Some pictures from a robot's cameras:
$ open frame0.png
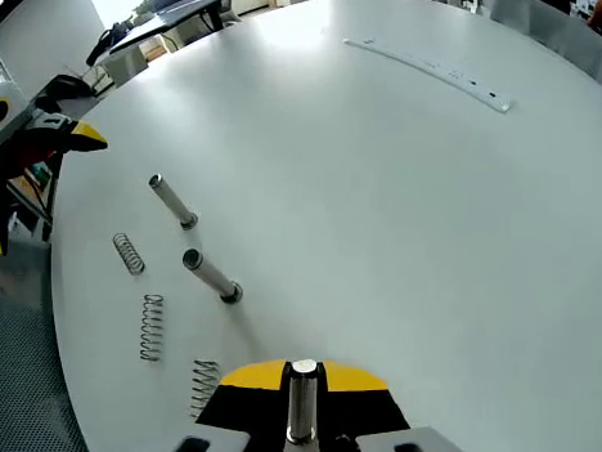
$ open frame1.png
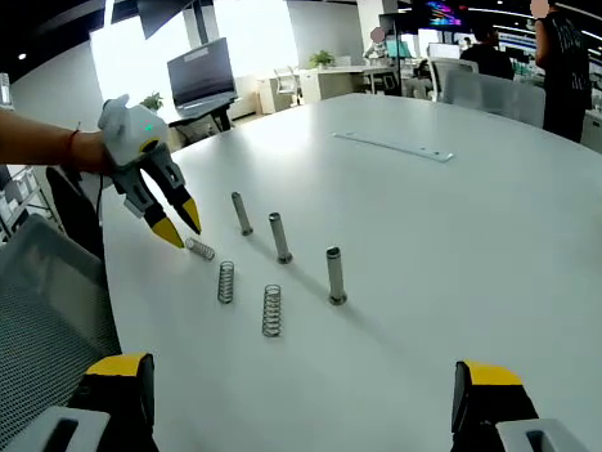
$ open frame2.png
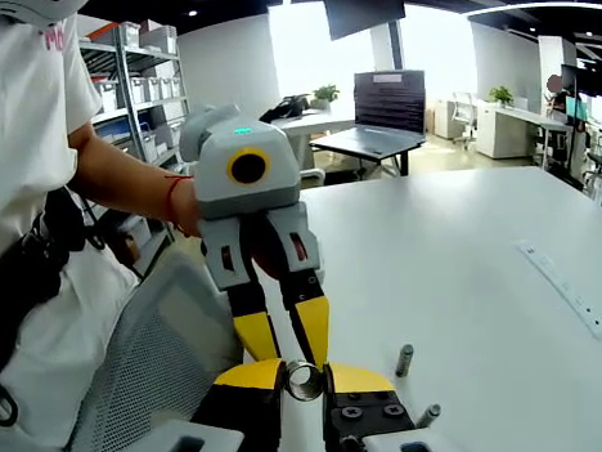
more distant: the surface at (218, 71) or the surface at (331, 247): surface at (218, 71)
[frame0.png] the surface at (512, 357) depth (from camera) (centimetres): 13
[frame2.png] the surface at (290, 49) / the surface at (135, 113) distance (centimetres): 291
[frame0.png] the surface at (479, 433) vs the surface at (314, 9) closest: surface at (479, 433)
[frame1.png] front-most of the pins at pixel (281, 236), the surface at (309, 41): pins at pixel (281, 236)
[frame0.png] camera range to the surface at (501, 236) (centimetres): 18
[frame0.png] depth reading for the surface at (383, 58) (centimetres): 35
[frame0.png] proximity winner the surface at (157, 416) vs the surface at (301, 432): surface at (301, 432)
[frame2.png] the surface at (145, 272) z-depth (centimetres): 166
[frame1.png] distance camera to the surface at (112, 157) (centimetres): 26
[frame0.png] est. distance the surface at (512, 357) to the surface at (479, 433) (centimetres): 6
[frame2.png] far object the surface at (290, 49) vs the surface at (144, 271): surface at (290, 49)
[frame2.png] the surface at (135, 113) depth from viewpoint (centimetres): 161
